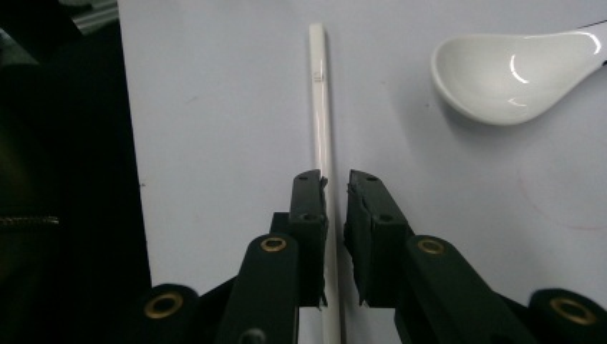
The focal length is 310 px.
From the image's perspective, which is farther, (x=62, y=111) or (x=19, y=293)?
(x=62, y=111)

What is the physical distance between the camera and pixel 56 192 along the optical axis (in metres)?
0.175

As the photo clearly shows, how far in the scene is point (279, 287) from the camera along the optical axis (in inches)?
2.24

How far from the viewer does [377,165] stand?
0.415ft

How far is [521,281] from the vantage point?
0.108 meters

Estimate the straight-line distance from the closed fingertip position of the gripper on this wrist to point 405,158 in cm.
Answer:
3.9

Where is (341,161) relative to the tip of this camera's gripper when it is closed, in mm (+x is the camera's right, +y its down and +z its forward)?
(7, -13, 17)

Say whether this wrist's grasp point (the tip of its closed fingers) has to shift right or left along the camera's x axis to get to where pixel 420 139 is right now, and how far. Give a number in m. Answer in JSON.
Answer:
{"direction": "right", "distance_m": 0.040}

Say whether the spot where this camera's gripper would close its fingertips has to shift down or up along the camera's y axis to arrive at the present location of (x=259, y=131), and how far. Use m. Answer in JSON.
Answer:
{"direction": "up", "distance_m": 0.027}

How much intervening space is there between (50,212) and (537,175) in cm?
23.3

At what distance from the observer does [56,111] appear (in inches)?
7.95

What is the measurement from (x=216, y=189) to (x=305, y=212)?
6.4cm

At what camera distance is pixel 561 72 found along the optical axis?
0.122 meters

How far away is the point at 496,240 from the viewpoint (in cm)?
11.3

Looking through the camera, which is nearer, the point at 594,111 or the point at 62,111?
the point at 594,111

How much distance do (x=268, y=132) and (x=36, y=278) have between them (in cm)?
13.7

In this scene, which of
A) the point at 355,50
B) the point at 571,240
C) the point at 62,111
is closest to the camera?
the point at 571,240

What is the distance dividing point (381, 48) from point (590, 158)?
9.4 centimetres

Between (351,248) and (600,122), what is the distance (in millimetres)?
117

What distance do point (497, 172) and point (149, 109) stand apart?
154 mm

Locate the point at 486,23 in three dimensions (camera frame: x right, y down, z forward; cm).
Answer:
(8.5, -6.9, 14.2)

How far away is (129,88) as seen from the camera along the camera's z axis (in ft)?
0.500

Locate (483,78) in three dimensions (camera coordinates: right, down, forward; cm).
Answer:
(7.8, -4.1, 13.3)

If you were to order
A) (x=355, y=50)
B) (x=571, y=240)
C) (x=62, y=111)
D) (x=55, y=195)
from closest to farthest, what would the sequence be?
(x=571, y=240) < (x=355, y=50) < (x=55, y=195) < (x=62, y=111)

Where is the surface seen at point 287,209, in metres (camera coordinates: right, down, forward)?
(-0.006, 0.015, 0.125)

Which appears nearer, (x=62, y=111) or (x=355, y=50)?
(x=355, y=50)

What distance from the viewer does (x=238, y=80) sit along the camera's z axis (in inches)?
5.78
